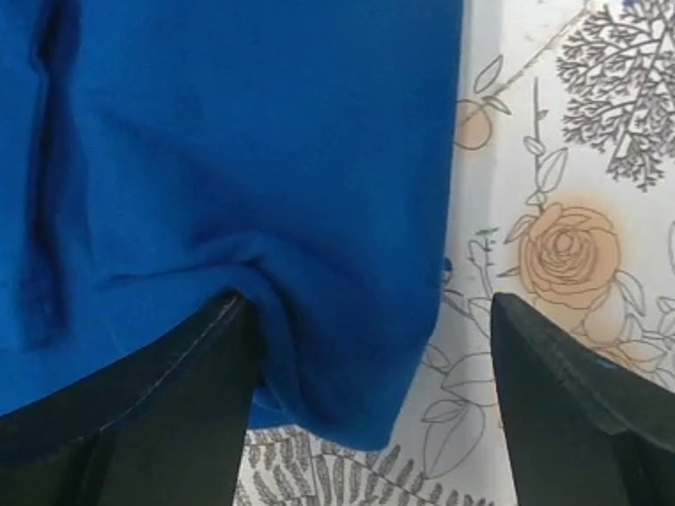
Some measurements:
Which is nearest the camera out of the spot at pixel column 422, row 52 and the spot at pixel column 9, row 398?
Should be the spot at pixel column 422, row 52.
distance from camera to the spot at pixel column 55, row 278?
It's about 18.7 cm away.
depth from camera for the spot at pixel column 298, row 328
17.0 cm, roughly.
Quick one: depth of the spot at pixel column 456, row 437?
Approximately 19.1 cm.
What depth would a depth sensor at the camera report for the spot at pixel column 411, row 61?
Estimated at 16.0 cm.
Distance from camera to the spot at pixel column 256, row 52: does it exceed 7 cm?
Yep
